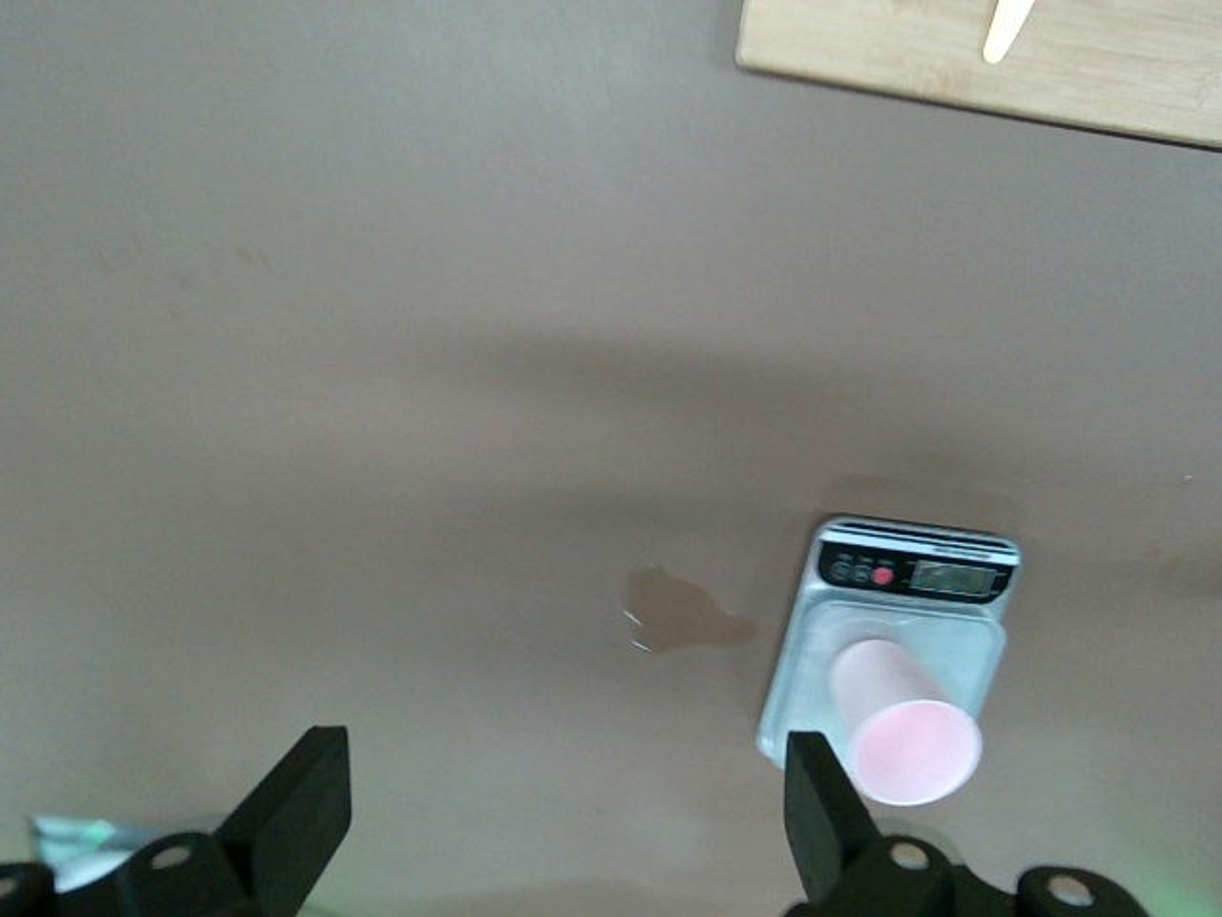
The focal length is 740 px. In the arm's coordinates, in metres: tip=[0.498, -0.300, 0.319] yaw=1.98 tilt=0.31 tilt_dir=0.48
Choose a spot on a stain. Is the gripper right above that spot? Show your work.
Stain: at (673, 612)
Spot straight below the gripper: (587, 363)
Error right in the picture ≈ 0.056 m
Error up in the picture ≈ -0.185 m
Picture right, in the arm's axes = (cos(yaw), sin(yaw)) = (cos(1.98), sin(1.98)) = (-0.398, 0.917)
Picture up, in the arm's axes = (-sin(yaw), cos(yaw)) = (-0.917, -0.398)
Move = error right * picture right + error up * picture up = 0.056 * (-0.398, 0.917) + (-0.185) * (-0.917, -0.398) = (0.147, 0.125) m
New position = tip + move = (0.498, -0.300) + (0.147, 0.125) = (0.645, -0.175) m
Distance to move = sqrt(0.147^2 + 0.125^2) = 0.193 m
Lined up (within 0.02 m)? 0.193 >= 0.02, so no
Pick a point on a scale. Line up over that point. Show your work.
Scale: at (923, 591)
Spot straight below the gripper: (587, 363)
Error right in the picture ≈ 0.223 m
Error up in the picture ≈ -0.154 m
Picture right, in the arm's axes = (cos(yaw), sin(yaw)) = (cos(1.98), sin(1.98)) = (-0.398, 0.917)
Picture up, in the arm's axes = (-sin(yaw), cos(yaw)) = (-0.917, -0.398)
Move = error right * picture right + error up * picture up = 0.223 * (-0.398, 0.917) + (-0.154) * (-0.917, -0.398) = (0.052, 0.266) m
New position = tip + move = (0.498, -0.300) + (0.052, 0.266) = (0.550, -0.034) m
Distance to move = sqrt(0.052^2 + 0.266^2) = 0.271 m
Lined up to begin with (within 0.02 m)? 0.271 >= 0.02, so no
